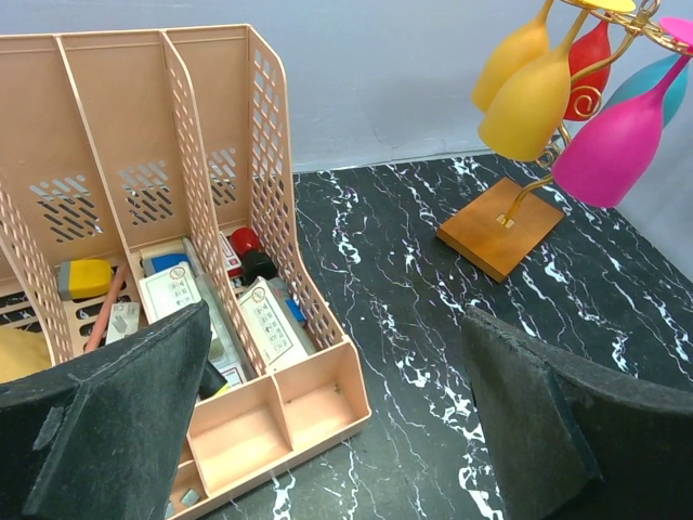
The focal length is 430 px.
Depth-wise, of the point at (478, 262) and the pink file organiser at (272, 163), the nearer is the pink file organiser at (272, 163).
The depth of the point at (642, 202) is 0.776 metres.
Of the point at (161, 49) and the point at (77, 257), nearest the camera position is the point at (161, 49).
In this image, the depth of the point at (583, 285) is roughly 0.637 metres.
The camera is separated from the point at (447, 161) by 0.790 metres.
